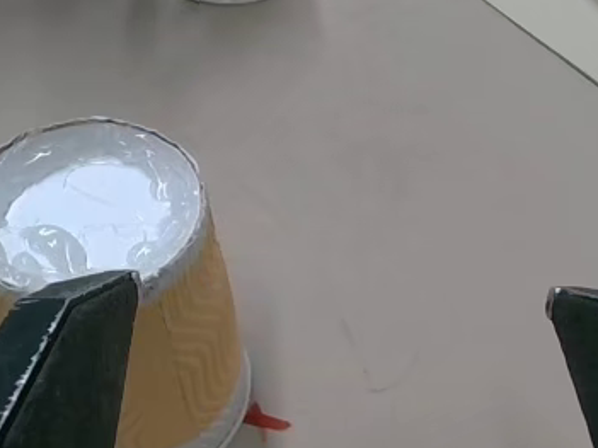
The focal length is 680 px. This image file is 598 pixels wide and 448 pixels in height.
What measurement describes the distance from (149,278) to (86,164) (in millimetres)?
35

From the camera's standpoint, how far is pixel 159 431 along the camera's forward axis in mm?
165

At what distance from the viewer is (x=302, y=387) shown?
202 millimetres

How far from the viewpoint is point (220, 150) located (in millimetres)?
267

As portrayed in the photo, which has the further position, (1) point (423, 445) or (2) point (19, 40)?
(2) point (19, 40)

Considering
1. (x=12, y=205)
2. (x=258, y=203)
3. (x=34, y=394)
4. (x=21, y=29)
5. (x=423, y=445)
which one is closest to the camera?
(x=34, y=394)

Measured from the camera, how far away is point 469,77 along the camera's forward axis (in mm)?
306

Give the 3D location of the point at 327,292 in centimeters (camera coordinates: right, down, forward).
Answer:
(1.0, 2.3, 22.5)

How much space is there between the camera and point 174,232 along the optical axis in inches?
5.60

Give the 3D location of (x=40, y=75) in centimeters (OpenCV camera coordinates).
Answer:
(-11.1, -6.3, 29.1)

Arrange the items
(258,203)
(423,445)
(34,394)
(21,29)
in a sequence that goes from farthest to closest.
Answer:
(21,29) > (258,203) > (423,445) > (34,394)

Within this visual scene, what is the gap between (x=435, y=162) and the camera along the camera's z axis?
269 millimetres

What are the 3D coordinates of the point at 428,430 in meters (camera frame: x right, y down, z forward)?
(0.038, 0.060, 0.193)

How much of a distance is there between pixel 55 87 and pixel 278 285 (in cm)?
13.7

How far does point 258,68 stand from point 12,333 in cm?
24.4

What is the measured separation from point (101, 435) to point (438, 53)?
0.272m

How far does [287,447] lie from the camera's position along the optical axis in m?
0.190

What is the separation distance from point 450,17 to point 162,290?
0.826 ft

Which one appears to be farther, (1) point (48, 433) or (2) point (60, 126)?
(2) point (60, 126)

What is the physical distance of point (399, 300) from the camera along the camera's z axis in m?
0.224

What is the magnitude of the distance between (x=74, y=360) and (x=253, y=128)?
0.210 meters

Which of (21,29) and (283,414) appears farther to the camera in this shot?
(21,29)

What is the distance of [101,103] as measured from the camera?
28.1 centimetres
